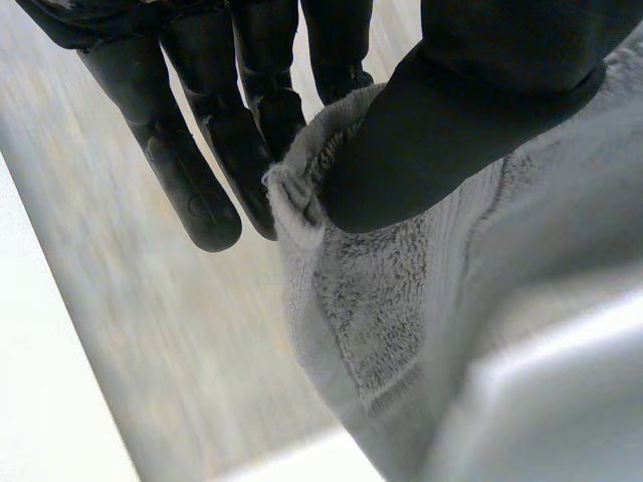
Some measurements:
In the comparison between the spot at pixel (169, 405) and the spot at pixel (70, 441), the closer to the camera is the spot at pixel (70, 441).
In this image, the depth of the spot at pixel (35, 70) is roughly 550 mm.
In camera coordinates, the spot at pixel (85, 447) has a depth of 478 mm.
